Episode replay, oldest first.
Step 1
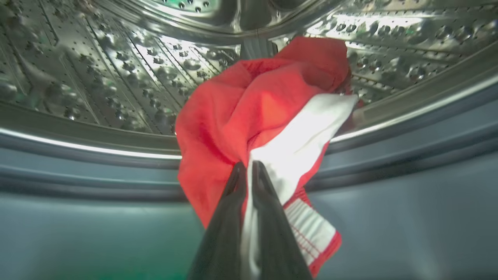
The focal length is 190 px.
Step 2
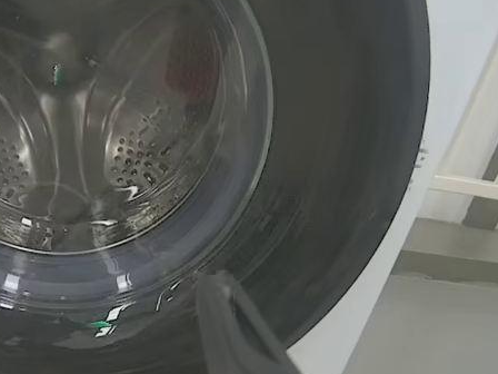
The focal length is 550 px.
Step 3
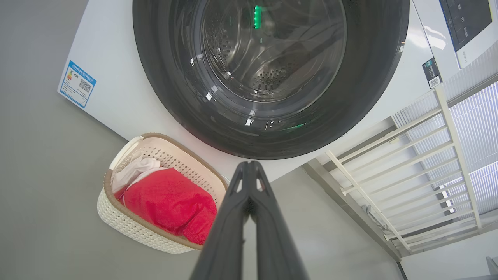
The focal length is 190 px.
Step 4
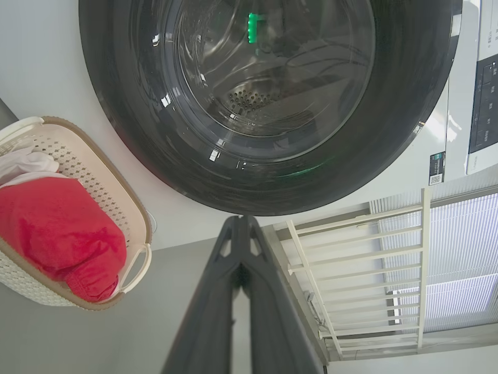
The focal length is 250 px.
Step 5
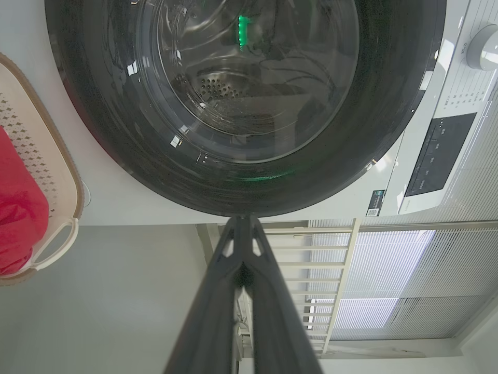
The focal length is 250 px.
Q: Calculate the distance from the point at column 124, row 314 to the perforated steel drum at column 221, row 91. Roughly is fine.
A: approx 81 cm
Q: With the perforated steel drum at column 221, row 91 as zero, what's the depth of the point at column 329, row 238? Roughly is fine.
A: It's 155 cm deeper.
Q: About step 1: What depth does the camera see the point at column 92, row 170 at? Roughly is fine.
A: It's roughly 13 cm from the lens.
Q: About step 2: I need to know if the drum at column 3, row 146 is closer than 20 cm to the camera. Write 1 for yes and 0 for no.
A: 0
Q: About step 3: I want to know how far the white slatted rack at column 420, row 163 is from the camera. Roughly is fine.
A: It's roughly 177 cm from the lens.
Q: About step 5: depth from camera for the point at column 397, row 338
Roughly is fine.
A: Approximately 300 cm.
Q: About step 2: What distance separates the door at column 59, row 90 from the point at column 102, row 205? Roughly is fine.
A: Estimated: 11 cm.
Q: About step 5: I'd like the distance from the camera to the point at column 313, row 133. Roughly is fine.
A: It's roughly 42 cm from the lens.
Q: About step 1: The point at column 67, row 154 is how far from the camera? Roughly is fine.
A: The camera is 12 cm from the point at column 67, row 154.
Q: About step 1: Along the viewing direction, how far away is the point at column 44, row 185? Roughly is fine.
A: 12 cm or so.
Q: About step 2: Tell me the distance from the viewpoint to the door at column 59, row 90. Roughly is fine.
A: Depth: 42 cm.
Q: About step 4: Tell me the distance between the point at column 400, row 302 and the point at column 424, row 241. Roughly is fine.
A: Roughly 83 cm.
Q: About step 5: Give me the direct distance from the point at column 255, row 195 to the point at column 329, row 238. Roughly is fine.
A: About 170 cm.
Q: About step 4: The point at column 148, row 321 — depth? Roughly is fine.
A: Its depth is about 65 cm.
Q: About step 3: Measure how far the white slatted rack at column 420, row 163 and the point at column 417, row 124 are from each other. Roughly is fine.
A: About 51 cm apart.
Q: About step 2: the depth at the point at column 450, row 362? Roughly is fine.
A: Roughly 126 cm from the viewpoint.
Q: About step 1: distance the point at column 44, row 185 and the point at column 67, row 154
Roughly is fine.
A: Around 2 cm, point to point.
